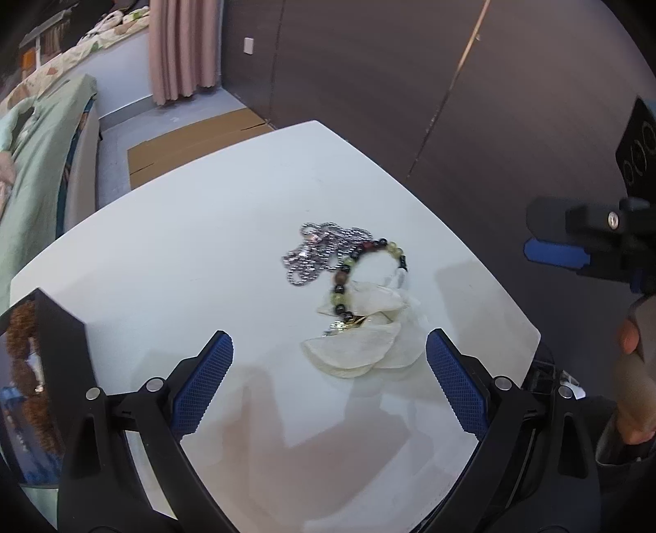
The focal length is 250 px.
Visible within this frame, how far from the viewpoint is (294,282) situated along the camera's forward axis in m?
0.176

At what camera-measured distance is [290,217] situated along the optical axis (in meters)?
0.206

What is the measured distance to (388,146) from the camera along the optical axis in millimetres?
642

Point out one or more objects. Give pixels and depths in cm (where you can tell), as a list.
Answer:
- pink curtain (180,45)
- dark panelled wall (369,74): 54.7 cm

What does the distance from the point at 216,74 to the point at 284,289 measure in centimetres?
169.8

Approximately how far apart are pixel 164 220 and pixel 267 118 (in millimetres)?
1103

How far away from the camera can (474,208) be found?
527mm

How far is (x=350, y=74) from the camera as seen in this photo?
0.592 m

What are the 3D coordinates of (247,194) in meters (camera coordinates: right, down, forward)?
(-0.072, -0.060, 0.211)

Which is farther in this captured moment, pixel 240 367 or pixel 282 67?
pixel 282 67

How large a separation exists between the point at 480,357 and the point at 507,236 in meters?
0.453

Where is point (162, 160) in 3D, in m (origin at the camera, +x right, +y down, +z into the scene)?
(-0.709, -0.436, 0.841)

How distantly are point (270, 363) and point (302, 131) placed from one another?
257mm

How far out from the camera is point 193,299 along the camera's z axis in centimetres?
15.5

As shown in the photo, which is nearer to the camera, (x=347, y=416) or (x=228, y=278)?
(x=347, y=416)

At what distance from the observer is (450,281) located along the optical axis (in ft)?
0.649

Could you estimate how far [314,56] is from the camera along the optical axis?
0.642 m

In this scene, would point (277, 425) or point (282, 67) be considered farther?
point (282, 67)
